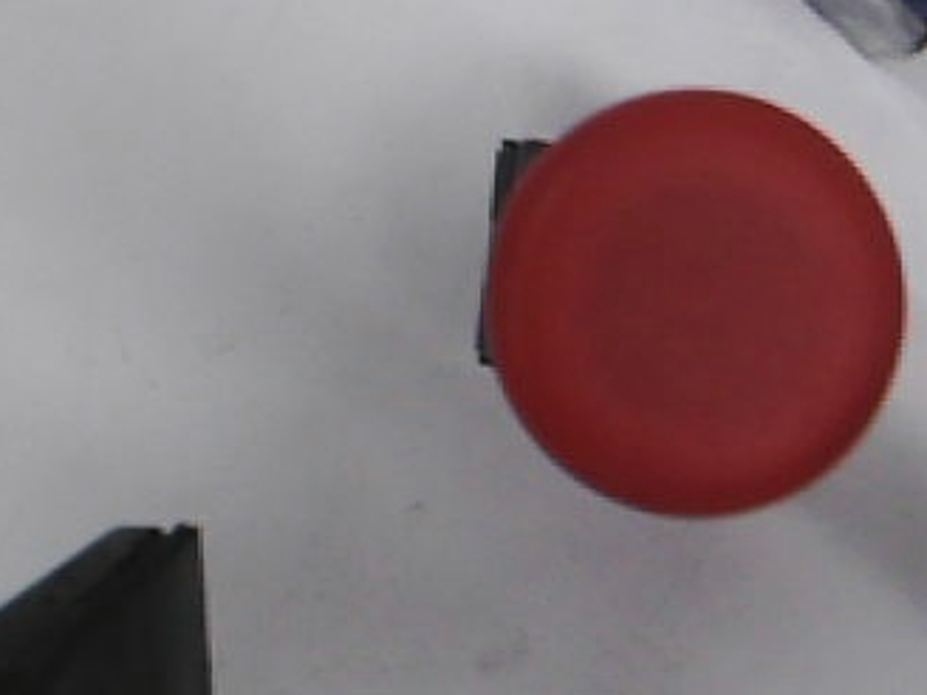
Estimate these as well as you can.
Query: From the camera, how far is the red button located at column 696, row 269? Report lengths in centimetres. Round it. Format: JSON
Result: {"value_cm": 12}
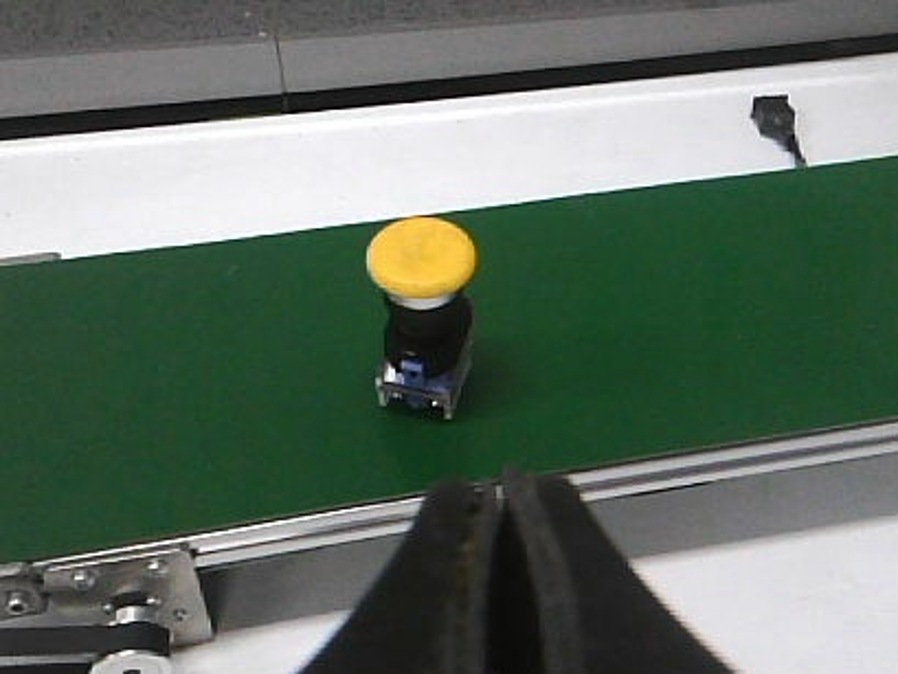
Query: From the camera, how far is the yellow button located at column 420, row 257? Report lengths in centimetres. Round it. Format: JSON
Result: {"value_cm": 36}
